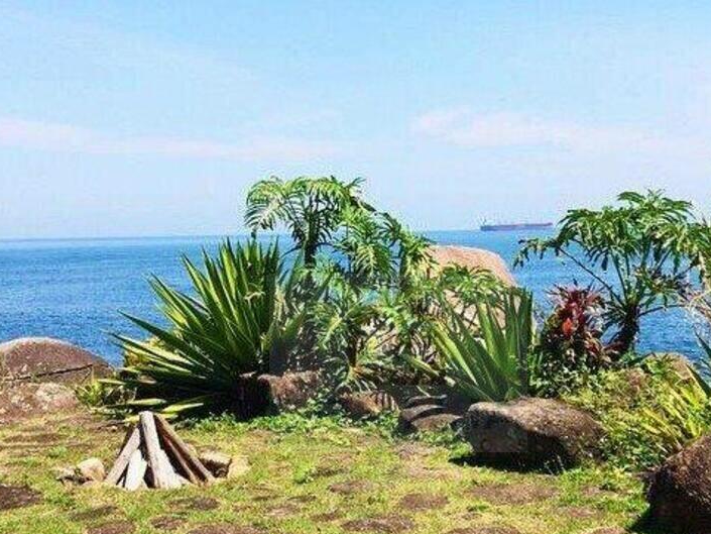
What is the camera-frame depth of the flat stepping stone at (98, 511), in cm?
666.4
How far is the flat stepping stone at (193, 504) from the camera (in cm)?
693.4
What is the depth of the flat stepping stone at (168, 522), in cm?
639.1
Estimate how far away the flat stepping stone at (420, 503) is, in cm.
685.5
